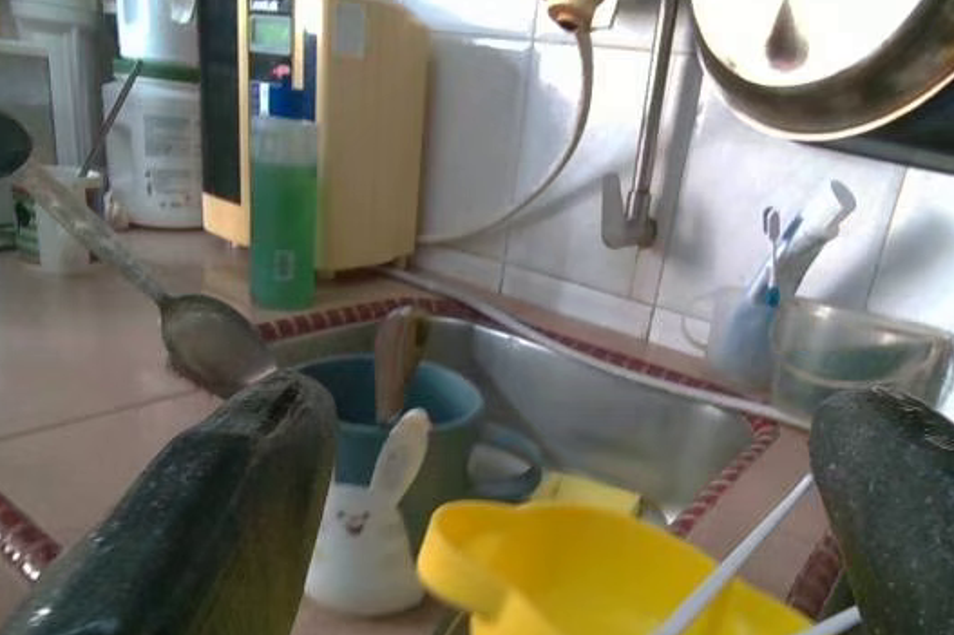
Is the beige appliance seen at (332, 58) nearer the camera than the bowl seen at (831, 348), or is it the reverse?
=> The bowl, by the look of it.
